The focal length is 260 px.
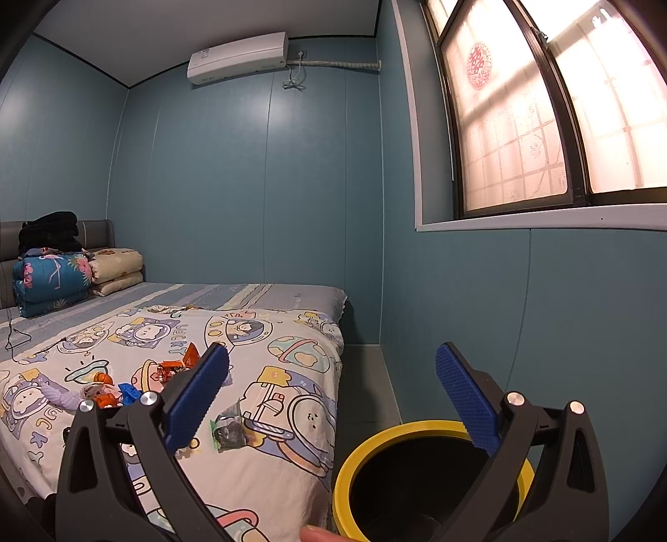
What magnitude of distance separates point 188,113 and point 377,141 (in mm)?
1682

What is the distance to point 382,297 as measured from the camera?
183.0 centimetres

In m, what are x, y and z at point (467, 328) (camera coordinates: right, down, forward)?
(0.309, 0.133, 0.525)

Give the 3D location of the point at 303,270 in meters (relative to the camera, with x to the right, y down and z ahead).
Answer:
(-0.217, -0.002, 1.838)

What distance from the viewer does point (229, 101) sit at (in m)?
1.677

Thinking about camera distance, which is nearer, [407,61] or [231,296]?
[407,61]

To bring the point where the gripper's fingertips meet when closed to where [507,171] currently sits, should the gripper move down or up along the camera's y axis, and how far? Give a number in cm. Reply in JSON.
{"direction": "up", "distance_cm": 32.7}

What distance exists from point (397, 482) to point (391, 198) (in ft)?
4.740

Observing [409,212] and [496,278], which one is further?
[409,212]

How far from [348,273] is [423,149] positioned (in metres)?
1.078

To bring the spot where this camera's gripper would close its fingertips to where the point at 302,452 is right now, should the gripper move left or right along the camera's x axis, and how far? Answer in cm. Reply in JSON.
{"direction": "left", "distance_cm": 5.2}

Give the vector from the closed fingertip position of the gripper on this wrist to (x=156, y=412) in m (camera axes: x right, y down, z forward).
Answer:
(-0.056, 0.007, -0.073)

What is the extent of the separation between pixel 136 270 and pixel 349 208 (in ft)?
6.144

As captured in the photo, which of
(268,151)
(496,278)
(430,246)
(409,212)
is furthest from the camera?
(268,151)

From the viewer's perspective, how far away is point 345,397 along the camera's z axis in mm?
1244

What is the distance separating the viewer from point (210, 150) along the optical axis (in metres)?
1.740

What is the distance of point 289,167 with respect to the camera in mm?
1743

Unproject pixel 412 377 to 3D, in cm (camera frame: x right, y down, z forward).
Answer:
(32.2, 43.0, 94.3)

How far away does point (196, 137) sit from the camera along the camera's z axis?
1728 millimetres

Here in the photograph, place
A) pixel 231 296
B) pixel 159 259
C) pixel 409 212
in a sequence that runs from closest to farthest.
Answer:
pixel 409 212 < pixel 231 296 < pixel 159 259

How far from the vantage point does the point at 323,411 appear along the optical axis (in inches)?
18.91

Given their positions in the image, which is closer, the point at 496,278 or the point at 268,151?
the point at 496,278

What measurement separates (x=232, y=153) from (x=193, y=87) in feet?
3.092

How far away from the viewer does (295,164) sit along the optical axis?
1.738 m

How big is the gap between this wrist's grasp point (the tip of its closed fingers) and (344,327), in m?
1.797

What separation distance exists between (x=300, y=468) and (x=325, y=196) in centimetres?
167.9

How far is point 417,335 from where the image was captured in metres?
0.925
